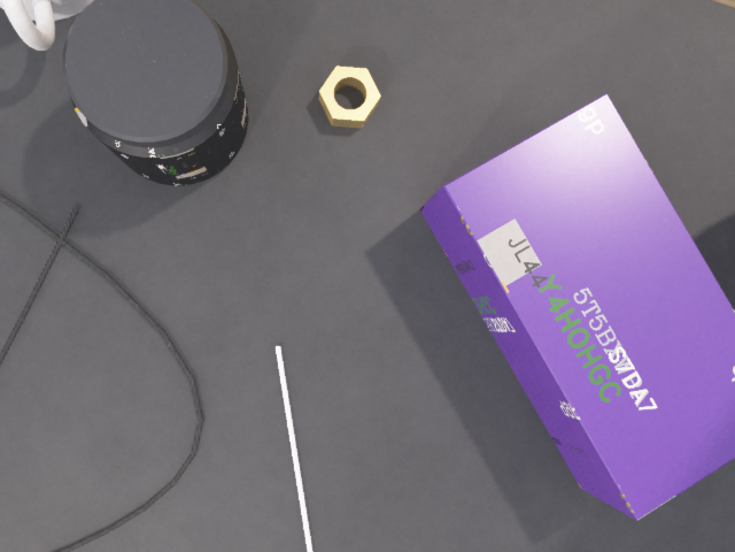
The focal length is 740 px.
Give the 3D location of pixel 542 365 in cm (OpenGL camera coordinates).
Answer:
(9.2, -4.7, -38.9)

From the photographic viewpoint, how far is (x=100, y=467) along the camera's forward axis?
0.433m

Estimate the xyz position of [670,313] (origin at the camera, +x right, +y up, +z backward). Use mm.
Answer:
(158, -20, -388)

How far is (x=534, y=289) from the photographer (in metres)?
0.383

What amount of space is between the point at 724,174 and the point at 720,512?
0.701 ft

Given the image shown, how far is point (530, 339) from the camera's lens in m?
0.386

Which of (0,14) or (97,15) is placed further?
(0,14)

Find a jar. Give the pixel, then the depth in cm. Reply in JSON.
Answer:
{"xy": [157, 86], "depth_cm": 35.2}

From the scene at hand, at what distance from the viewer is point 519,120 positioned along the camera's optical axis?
47.0 cm

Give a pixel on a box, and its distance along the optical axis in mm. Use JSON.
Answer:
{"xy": [606, 311], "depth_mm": 386}

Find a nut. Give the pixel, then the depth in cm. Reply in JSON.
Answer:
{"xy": [354, 81], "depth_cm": 45.1}

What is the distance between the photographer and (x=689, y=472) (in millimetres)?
384

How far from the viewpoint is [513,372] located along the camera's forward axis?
0.458m

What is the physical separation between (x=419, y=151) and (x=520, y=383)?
0.157 metres

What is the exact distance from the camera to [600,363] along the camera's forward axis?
15.09 inches

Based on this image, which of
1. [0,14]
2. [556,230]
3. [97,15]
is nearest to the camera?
[97,15]

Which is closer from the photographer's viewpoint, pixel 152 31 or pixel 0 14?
pixel 152 31

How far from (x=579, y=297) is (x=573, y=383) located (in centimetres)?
4.4

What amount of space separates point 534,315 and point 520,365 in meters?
0.059

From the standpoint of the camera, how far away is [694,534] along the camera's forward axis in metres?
0.462
